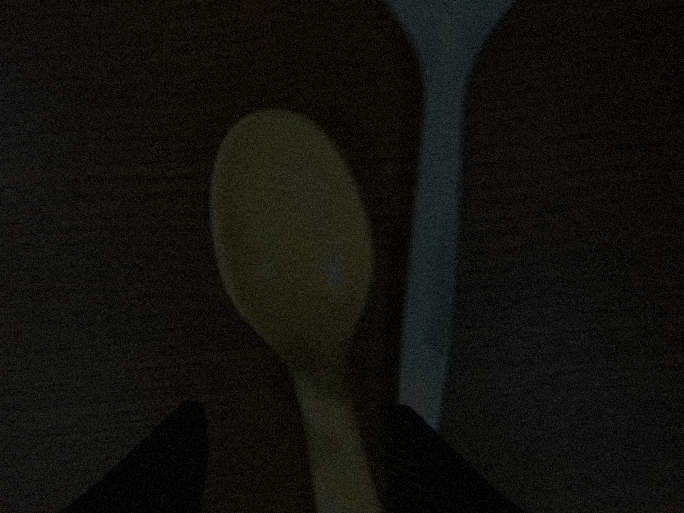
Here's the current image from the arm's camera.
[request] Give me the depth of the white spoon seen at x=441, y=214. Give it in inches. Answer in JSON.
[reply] {"result_in": 4.2}
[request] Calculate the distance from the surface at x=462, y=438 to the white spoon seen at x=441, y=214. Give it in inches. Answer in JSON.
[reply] {"result_in": 2.5}
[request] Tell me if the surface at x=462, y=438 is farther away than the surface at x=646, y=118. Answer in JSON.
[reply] {"result": true}
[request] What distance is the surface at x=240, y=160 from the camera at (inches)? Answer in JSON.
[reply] {"result_in": 3.7}
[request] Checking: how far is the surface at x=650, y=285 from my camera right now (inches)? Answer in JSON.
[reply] {"result_in": 4.8}
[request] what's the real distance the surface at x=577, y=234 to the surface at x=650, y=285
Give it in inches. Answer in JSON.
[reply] {"result_in": 1.0}
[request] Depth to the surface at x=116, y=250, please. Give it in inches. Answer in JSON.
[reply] {"result_in": 4.1}
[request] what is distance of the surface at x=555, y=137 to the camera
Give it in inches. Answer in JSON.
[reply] {"result_in": 4.2}
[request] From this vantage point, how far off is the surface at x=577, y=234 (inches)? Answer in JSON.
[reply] {"result_in": 4.5}
